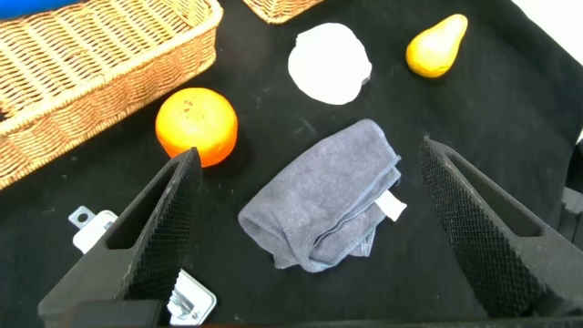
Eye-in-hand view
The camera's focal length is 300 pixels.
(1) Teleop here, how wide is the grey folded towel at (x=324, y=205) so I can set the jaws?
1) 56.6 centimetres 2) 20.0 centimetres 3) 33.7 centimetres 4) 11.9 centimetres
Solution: 4) 11.9 centimetres
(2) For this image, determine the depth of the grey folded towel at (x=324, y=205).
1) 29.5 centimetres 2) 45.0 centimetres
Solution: 1) 29.5 centimetres
